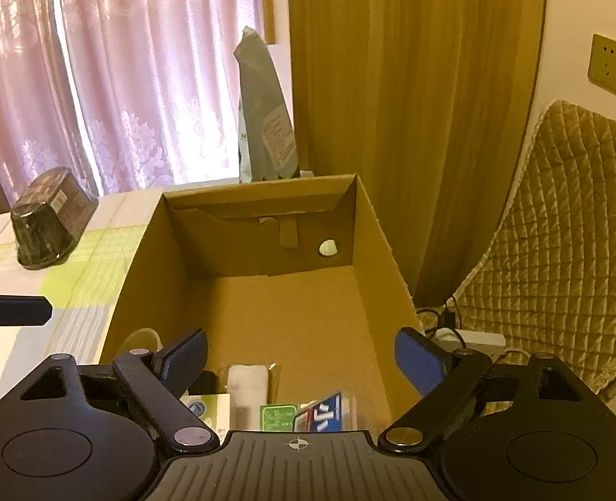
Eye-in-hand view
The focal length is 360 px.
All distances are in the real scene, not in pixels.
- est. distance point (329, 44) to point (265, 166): 25 centimeters
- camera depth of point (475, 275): 77 centimeters
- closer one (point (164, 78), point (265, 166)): point (265, 166)
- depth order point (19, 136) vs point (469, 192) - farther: point (19, 136)
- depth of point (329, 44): 51 centimeters
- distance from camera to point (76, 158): 131 centimeters
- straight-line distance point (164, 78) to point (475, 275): 129 centimeters
